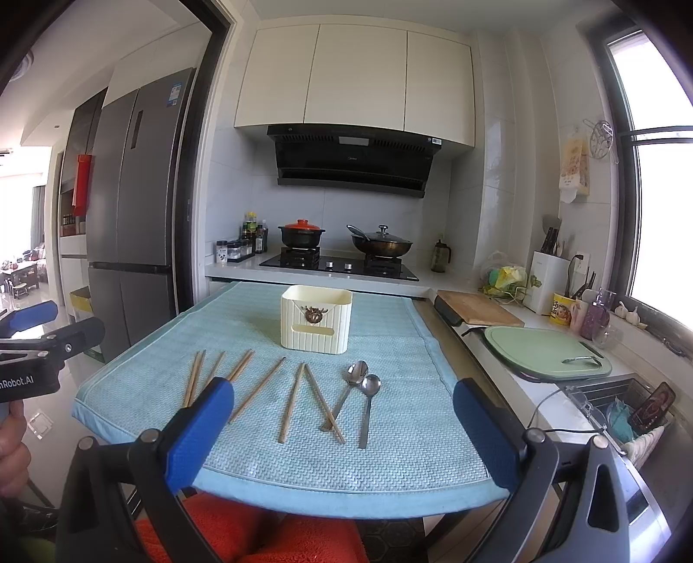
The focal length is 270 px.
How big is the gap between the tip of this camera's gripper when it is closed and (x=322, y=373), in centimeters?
42.8

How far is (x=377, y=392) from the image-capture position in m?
0.48

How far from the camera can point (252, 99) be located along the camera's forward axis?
1.06m

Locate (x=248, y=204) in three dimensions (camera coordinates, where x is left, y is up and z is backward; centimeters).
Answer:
(59.5, 60.5, -154.6)

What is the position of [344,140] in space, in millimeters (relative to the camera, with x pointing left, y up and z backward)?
(-14, 838, -1229)

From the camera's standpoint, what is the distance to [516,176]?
0.98 metres

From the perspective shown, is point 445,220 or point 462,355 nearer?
point 462,355

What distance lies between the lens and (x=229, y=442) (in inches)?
12.61

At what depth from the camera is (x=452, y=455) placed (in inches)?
13.02

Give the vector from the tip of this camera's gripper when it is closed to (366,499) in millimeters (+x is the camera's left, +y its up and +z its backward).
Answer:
(-29, -216, -138)

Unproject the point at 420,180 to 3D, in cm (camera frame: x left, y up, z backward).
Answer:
(-45.2, 68.6, -138.3)

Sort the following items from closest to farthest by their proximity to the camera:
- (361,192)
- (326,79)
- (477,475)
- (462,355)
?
(477,475)
(462,355)
(326,79)
(361,192)

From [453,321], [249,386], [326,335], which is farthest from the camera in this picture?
[453,321]

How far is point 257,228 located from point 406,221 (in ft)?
3.00

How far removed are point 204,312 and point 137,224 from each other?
0.80 meters

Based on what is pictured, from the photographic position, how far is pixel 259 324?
2.420 feet

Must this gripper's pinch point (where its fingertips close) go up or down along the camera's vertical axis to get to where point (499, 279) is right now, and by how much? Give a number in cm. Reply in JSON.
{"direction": "up", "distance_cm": 12.3}

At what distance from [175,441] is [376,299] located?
1.01m

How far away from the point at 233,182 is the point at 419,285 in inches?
43.74

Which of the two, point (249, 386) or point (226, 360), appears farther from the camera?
point (226, 360)

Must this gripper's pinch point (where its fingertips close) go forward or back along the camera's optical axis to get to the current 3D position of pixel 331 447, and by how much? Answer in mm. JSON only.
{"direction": "forward", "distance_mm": 215}

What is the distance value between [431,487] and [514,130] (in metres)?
1.48

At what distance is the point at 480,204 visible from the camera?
107.1cm

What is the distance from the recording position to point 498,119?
3.014ft

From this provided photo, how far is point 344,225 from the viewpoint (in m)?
1.61

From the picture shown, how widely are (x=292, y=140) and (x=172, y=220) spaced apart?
748 millimetres

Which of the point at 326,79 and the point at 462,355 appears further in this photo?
the point at 326,79
